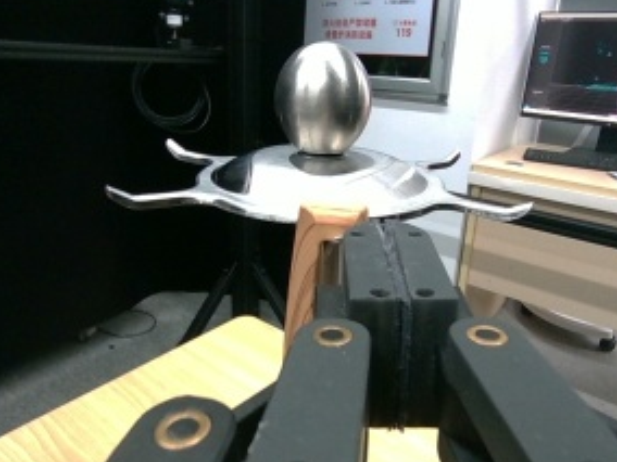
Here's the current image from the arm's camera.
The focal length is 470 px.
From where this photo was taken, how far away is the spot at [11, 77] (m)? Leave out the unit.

1.24

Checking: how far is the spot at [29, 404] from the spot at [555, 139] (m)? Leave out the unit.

2.07

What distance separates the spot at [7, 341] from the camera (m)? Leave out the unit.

1.44

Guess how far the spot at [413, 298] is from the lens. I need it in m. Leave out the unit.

0.08

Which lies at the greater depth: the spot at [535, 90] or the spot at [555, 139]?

spot at [555, 139]

